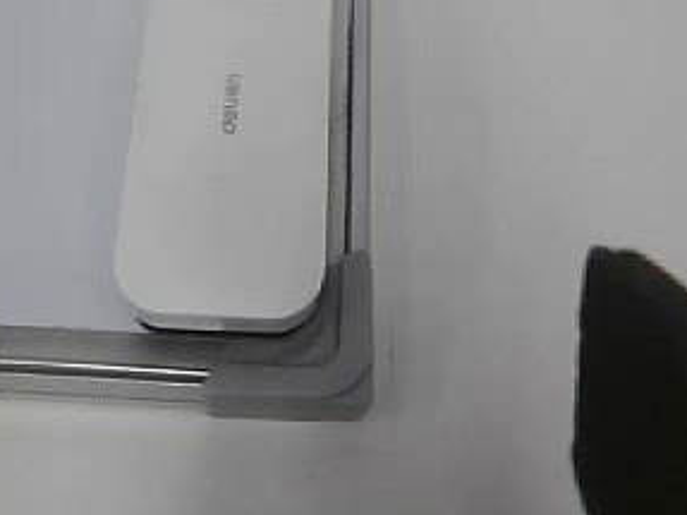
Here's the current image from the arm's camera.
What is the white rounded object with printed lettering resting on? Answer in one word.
Whiteboard

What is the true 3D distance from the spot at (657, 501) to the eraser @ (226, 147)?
258 mm

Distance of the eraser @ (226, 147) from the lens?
351 mm

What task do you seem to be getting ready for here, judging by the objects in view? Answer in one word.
Erasing

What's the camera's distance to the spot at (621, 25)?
427 mm

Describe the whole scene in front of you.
A whiteboard with a metallic frame and a grey corner piece lies on a plain, pale surface. A white, rounded whiteboard eraser with grey lettering sits on the board near its corner. A dark shape, probably part of the gripper, comes in from the right edge of the view.

